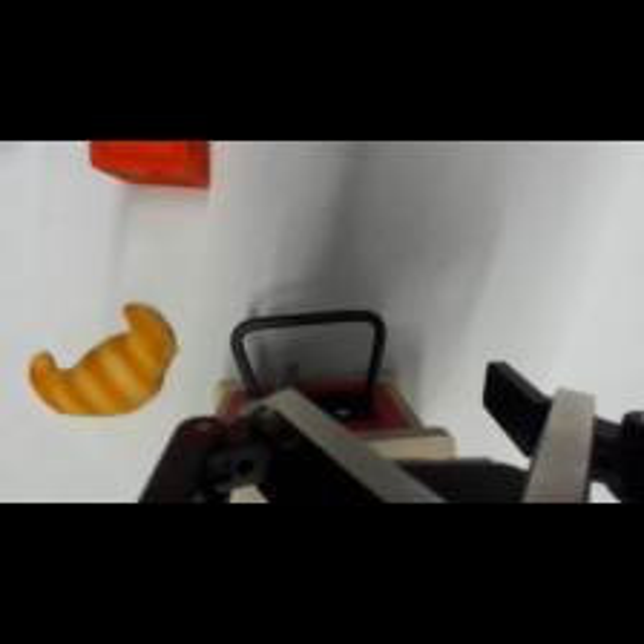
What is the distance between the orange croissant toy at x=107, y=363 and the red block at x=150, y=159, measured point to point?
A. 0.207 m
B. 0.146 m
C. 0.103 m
B
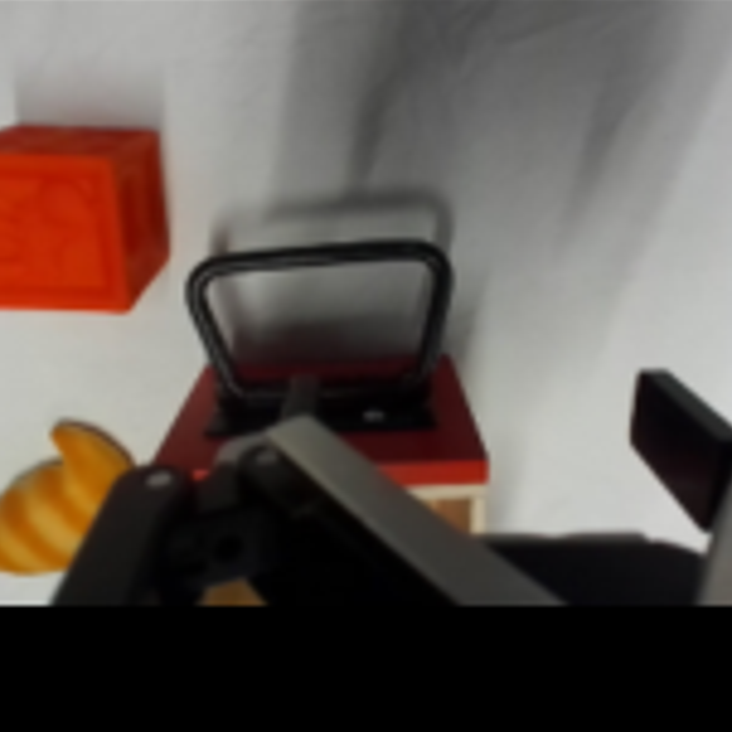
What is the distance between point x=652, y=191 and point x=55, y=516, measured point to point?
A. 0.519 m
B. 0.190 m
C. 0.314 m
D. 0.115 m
C
